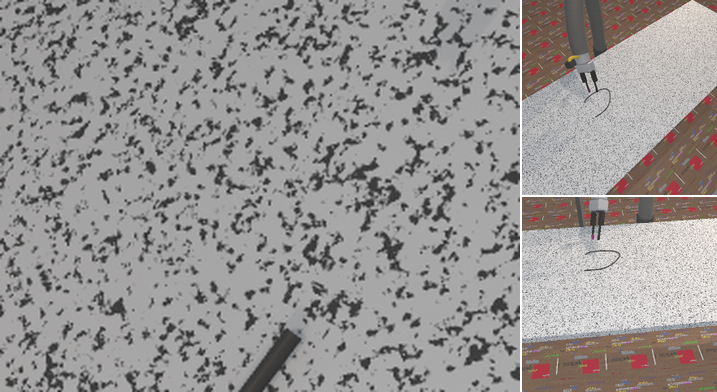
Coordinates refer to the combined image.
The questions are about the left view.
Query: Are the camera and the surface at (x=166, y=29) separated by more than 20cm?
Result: Yes
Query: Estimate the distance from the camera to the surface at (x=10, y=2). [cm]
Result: 38.3cm
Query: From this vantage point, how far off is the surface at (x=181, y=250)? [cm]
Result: 31.6cm
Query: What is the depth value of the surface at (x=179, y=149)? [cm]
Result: 33.0cm
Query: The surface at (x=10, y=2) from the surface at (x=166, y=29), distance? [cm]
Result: 6.8cm
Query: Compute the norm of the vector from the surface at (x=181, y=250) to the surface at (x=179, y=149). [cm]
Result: 3.4cm
